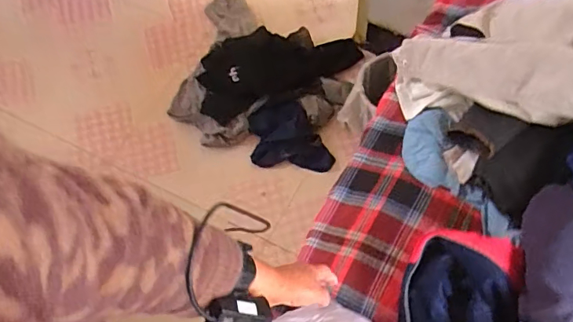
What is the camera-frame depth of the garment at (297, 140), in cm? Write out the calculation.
Edges: (250, 158), (335, 158)
Physical span across the view ≈ 25.8 cm
Apparent span = 335 − 250 = 85 px
Focal length ≈ 470 px
Depth = focal length × physical span / apparent span = 470 × 25.8 / 85 = 142.7 cm
